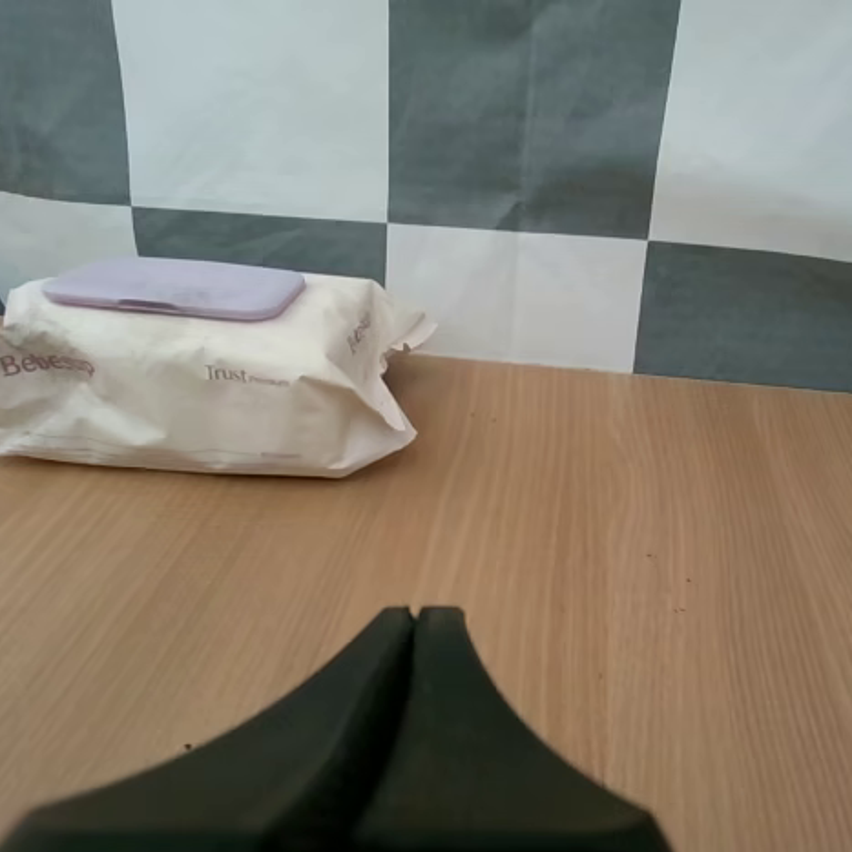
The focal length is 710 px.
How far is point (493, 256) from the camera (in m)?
0.43
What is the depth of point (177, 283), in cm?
33.1
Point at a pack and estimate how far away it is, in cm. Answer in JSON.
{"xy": [166, 376], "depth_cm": 30.9}
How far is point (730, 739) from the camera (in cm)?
24.0
